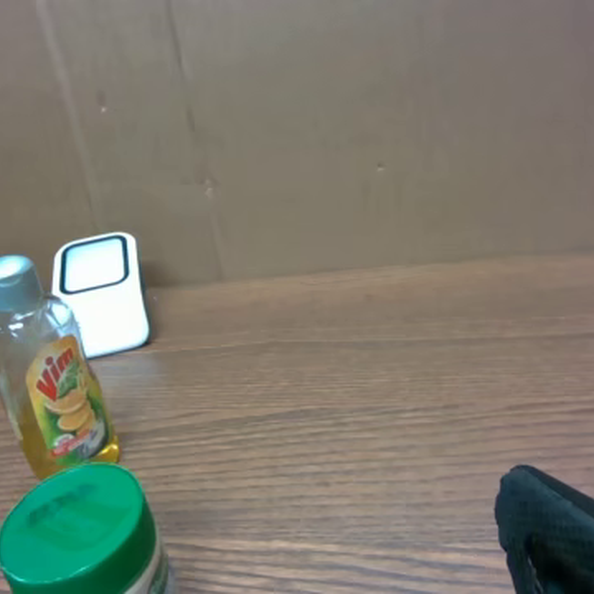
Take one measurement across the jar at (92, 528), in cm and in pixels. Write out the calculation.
Real span ≈ 6.9 cm
Endpoints: (0, 528), (155, 528)
Apparent span = 155 - 0 = 155 px
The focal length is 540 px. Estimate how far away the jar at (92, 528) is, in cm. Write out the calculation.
Distance from the camera = focal length * real span / apparent span = 540 * 6.9 / 155 = 24.0 cm
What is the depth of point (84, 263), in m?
0.56
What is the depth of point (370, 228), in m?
0.60
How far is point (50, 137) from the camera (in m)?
0.63
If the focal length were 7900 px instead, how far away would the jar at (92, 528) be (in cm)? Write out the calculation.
Distance from the camera = focal length * real span / apparent span = 7900 * 6.9 / 155 = 351.7 cm
